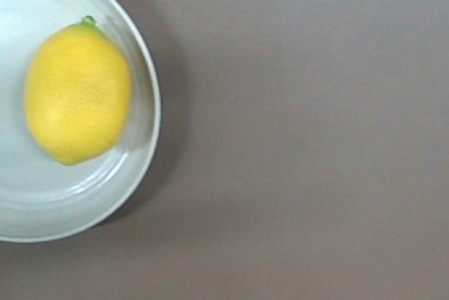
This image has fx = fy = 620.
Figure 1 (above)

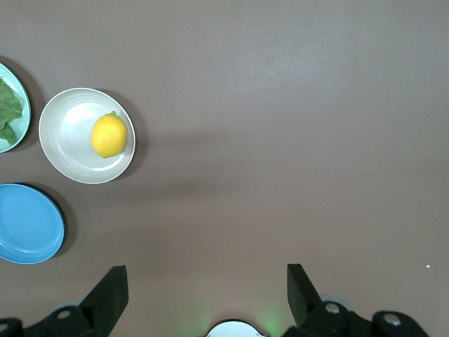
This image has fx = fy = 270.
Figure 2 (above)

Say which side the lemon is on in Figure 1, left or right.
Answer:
left
